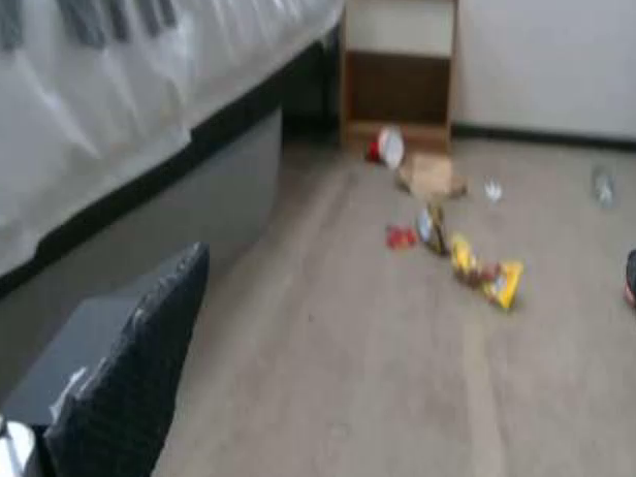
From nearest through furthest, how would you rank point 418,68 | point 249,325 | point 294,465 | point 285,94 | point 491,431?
point 294,465
point 491,431
point 249,325
point 285,94
point 418,68

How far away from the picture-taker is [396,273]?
1022mm

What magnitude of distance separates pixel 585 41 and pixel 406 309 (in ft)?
4.320

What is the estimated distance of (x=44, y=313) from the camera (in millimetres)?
612

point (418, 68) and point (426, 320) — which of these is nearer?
point (426, 320)

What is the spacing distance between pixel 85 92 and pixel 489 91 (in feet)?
5.365

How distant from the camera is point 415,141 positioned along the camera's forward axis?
1.714 metres

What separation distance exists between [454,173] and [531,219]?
238mm

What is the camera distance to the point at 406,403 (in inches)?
27.21

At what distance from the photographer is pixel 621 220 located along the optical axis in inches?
50.60

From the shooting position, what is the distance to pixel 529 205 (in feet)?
4.434

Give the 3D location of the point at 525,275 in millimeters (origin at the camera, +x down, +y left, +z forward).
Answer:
(58, -434, 1025)

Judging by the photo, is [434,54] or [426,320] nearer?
[426,320]

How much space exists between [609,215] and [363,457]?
105.4 cm

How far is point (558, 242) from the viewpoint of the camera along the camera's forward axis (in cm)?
116.4

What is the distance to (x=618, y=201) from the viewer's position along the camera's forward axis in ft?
4.608

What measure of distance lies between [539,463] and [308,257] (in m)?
0.569

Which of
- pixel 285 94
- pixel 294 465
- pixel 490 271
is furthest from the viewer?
pixel 285 94

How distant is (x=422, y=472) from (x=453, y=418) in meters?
0.107

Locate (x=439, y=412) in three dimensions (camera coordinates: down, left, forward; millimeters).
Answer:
(180, -168, 681)

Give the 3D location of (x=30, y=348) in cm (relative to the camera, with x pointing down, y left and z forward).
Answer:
(9.5, 32.8, 60.1)

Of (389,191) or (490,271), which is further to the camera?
(389,191)

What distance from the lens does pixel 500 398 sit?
28.19 inches
